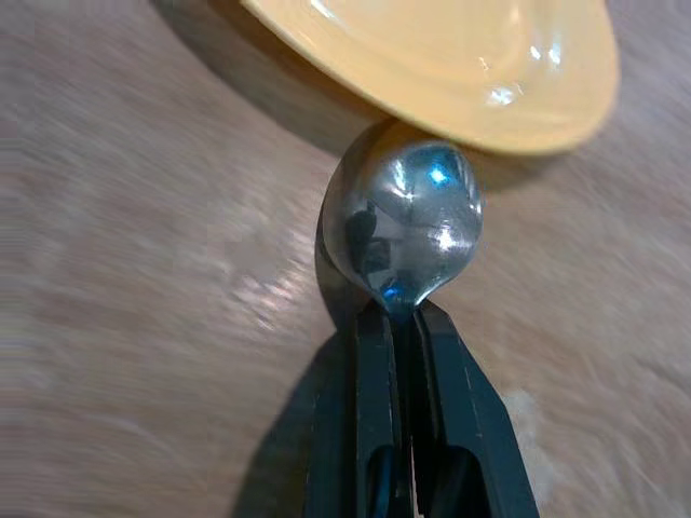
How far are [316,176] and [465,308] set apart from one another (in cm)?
5.8

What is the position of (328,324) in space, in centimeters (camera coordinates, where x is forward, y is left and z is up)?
(10.2, 0.4, -1.6)

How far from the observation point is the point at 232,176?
103 millimetres

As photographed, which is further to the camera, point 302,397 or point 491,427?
point 302,397

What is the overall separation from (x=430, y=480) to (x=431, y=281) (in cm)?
4.5

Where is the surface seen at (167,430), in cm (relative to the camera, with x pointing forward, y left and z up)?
(8.3, 3.4, -3.3)

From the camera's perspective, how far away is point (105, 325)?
85mm

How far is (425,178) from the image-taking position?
10.6 centimetres

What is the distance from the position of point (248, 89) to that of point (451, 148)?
0.181ft

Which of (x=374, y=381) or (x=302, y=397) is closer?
(x=374, y=381)

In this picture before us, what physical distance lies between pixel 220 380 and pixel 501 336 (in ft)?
0.269

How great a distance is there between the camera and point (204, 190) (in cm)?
10.0

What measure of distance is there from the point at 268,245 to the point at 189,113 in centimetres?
3.6

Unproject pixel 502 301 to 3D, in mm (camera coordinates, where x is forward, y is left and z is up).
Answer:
(133, -48, -15)

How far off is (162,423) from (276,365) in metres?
0.025

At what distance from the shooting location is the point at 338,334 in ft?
0.337

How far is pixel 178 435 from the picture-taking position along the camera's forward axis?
83mm

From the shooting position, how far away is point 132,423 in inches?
3.18

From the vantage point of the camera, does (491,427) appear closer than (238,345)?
Yes

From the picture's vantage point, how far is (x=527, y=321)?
0.135 meters

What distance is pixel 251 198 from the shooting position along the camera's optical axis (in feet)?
0.339
